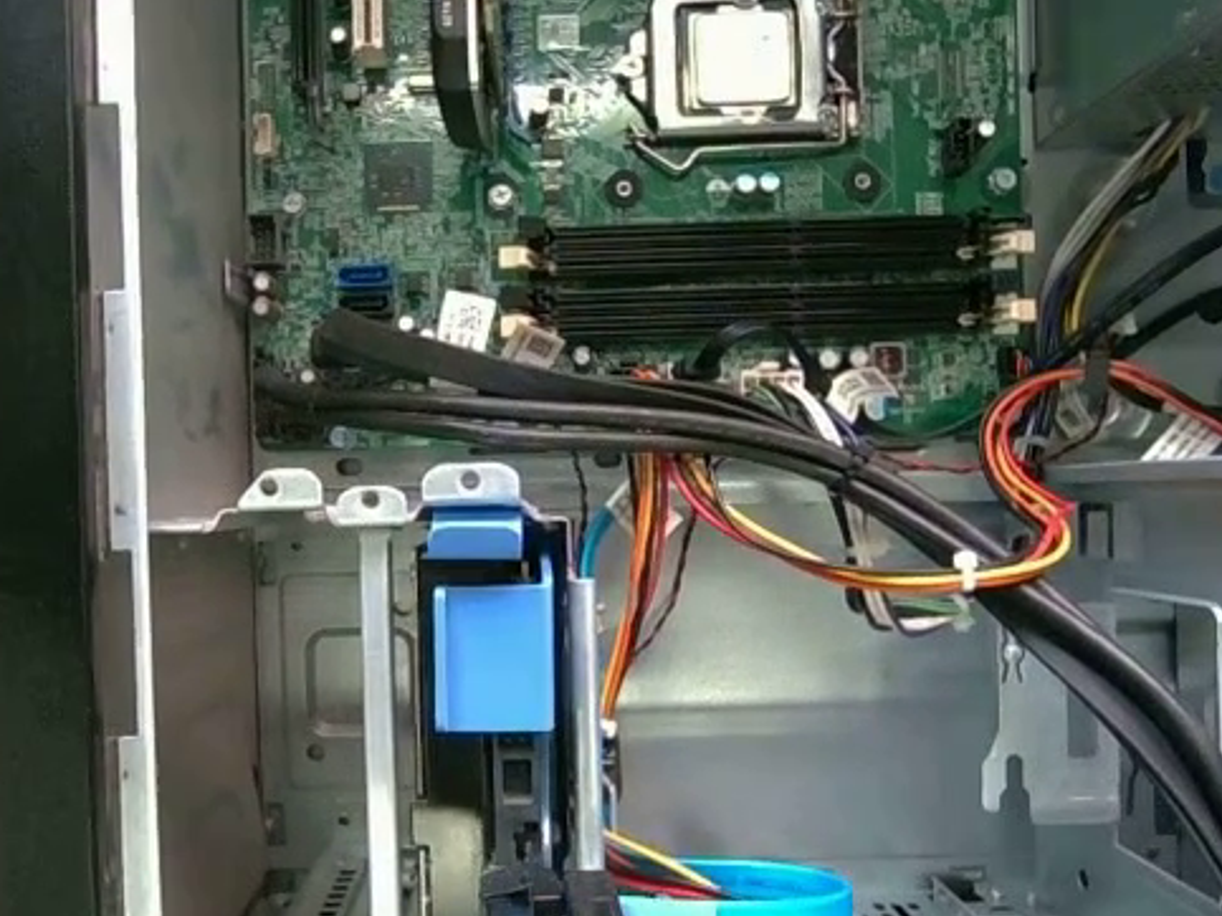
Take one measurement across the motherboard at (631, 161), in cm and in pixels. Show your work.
Actual size: about 24.6 cm
Edges: (249, 161), (1023, 161)
Apparent size = 1023 - 249 = 774 px
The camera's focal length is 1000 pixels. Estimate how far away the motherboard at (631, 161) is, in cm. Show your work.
Distance = focal length * actual size / apparent size = 1000 * 24.6 / 774 = 31.8 cm
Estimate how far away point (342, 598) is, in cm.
33.5
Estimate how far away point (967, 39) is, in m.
0.31
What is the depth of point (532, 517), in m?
0.18
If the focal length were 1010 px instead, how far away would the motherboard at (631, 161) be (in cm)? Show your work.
Distance = focal length * actual size / apparent size = 1010 * 24.6 / 774 = 32.1 cm
